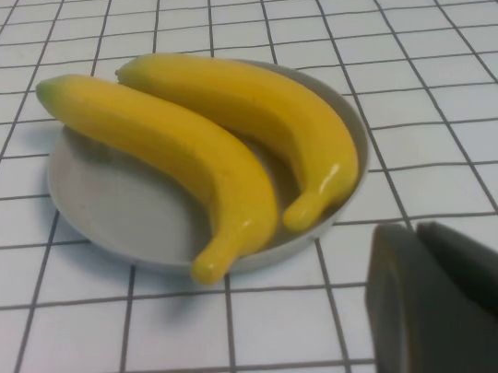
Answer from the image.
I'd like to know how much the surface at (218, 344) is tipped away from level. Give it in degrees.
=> 0
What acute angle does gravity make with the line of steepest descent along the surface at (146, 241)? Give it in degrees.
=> 89
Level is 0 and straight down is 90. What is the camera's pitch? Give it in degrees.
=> 44
